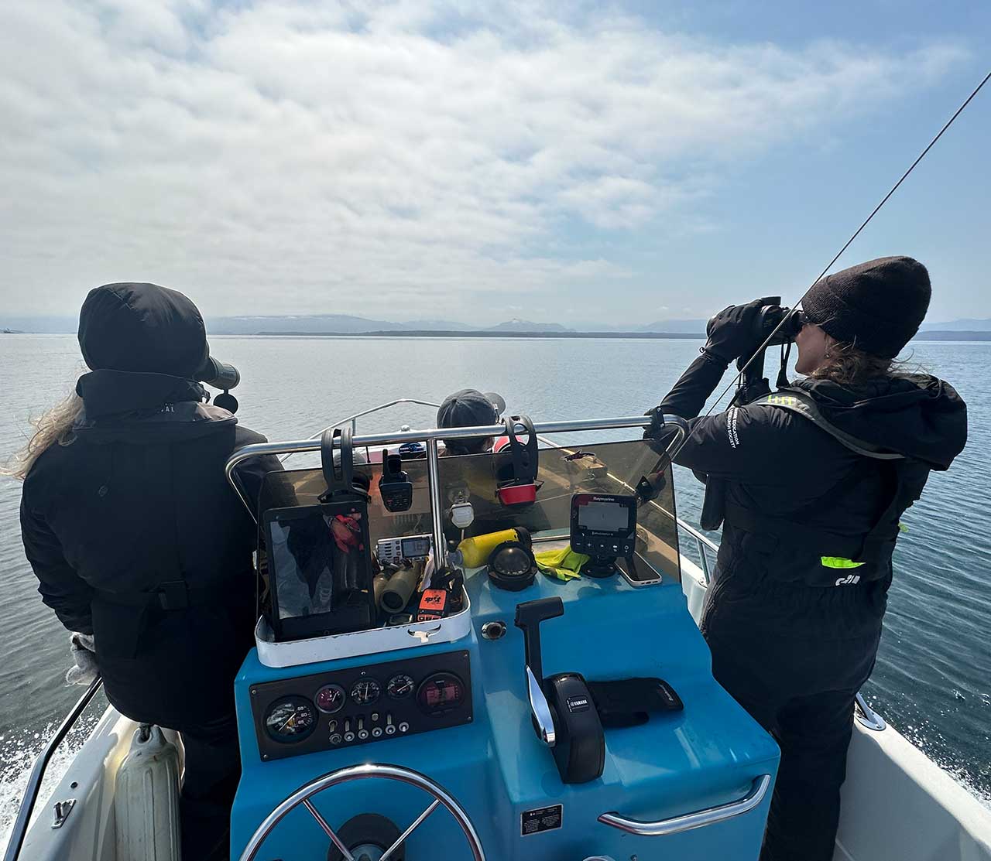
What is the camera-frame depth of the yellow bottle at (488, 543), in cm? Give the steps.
Edge pixels: (460, 555), (530, 538)
True span across the view ≈ 25.7 cm
Span in pixels = √((530 − 460)² + (555 − 538)²) = 72 px
Focal length ≈ 520 px
Distance = focal length × true span ÷ span in pixels = 520 × 25.7 ÷ 72 = 185.6 cm
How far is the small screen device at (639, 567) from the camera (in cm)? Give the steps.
Edge pixels: (616, 560), (661, 581)
True span across the view ≈ 17.4 cm
Span in pixels = √((661 − 616)² + (581 − 560)²) = 50 px
Distance = focal length × true span ÷ span in pixels = 520 × 17.4 ÷ 50 = 181.0 cm
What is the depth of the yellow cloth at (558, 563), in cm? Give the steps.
Edge pixels: (535, 560), (588, 560)
True span across the view ≈ 18.9 cm
Span in pixels = 588 − 535 = 53 px
Distance = focal length × true span ÷ span in pixels = 520 × 18.9 ÷ 53 = 185.4 cm
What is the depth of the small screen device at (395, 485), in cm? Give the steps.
Edge pixels: (395, 454), (395, 513)
True span across the view ≈ 18.2 cm
Span in pixels = 513 − 454 = 59 px
Distance = focal length × true span ÷ span in pixels = 520 × 18.2 ÷ 59 = 160.4 cm
